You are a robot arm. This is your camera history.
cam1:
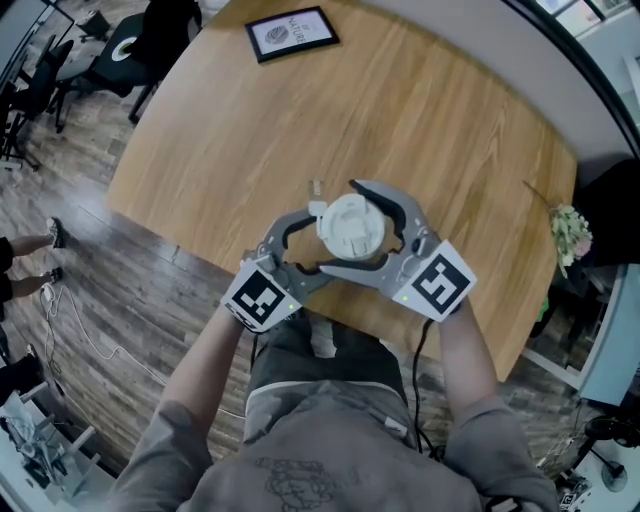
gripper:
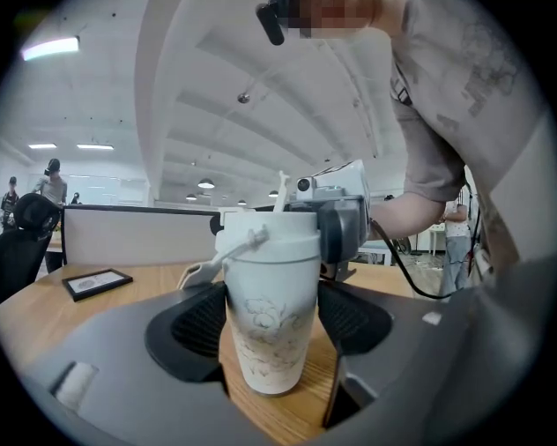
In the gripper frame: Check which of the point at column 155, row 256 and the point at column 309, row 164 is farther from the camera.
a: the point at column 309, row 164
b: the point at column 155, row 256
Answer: a
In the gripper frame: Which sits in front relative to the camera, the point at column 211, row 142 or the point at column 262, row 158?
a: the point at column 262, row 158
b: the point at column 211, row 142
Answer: b
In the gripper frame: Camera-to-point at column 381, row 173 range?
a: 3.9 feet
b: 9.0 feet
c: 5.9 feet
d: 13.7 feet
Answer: d
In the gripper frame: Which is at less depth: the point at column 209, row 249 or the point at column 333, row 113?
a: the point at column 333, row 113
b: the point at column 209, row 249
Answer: b
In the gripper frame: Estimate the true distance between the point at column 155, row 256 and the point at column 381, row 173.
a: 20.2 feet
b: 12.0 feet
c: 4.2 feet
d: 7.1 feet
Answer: a
